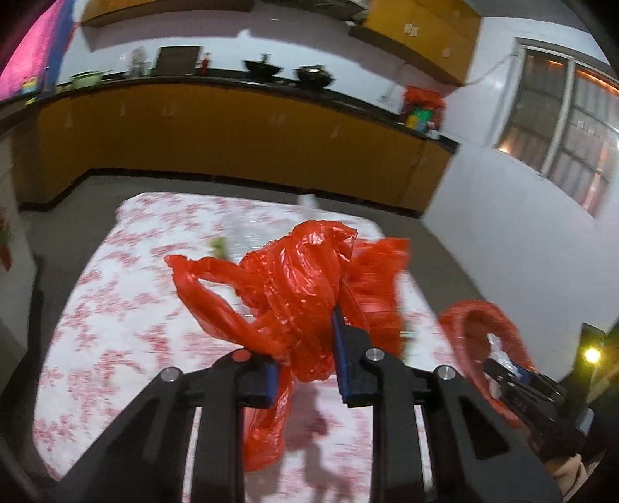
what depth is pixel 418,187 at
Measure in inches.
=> It's roughly 75.1 in from the lens.
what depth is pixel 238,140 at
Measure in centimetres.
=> That's 143.3 cm.
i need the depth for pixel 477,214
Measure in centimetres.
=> I'd estimate 151.2 cm.
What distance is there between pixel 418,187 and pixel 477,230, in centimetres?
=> approx 66.1 cm
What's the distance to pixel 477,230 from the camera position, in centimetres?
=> Close to 151.2 cm.
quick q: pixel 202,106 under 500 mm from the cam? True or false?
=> false
